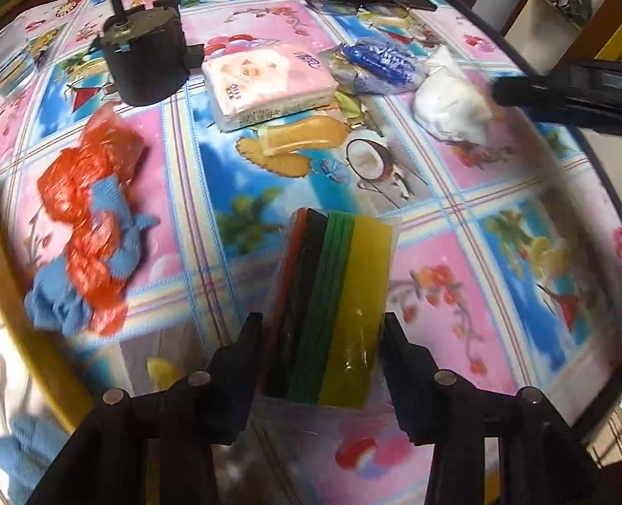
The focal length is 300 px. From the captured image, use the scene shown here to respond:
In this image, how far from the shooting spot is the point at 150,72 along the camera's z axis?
15.0 centimetres

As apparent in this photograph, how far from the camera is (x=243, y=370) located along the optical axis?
8.5 centimetres

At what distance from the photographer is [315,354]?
0.351ft

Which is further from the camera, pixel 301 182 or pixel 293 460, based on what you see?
pixel 301 182

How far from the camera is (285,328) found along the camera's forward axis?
0.109 metres

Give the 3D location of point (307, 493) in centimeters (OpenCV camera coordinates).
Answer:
(-0.3, 11.7, 11.1)

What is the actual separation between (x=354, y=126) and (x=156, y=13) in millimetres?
164

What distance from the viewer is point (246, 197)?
0.523ft

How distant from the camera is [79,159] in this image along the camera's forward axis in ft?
0.395

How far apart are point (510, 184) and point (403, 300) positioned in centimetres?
13.7

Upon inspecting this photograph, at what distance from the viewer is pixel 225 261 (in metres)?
0.146

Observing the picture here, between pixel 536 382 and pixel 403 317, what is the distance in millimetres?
111

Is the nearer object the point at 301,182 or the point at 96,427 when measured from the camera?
the point at 96,427

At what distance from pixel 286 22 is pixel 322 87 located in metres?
0.134

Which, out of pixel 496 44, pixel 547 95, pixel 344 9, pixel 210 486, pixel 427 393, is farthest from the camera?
pixel 496 44

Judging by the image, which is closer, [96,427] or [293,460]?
[96,427]

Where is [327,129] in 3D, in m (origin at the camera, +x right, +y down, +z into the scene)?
(0.011, -0.080, 0.183)

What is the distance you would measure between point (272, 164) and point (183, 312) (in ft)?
0.314

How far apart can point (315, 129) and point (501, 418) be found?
180 mm

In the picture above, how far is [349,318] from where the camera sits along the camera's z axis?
11.2 centimetres

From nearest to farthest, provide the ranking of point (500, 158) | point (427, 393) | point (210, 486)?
point (210, 486)
point (427, 393)
point (500, 158)

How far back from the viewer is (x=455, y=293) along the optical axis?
156mm

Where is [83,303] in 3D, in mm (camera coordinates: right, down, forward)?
(-109, 25, 113)
